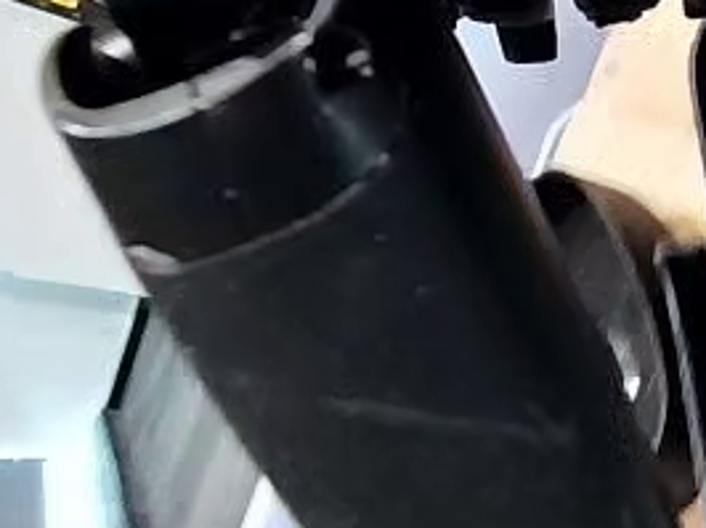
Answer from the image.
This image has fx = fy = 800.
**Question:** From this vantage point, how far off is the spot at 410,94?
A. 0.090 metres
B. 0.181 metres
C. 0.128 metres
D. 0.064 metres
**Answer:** D.

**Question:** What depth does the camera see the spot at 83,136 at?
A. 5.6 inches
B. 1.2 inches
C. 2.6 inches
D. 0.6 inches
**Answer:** C.

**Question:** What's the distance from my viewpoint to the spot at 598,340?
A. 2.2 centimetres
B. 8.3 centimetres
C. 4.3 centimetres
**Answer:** B.

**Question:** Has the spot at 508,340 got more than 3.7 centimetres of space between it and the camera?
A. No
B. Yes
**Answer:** B.

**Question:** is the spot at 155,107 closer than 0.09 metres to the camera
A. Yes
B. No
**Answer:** A.

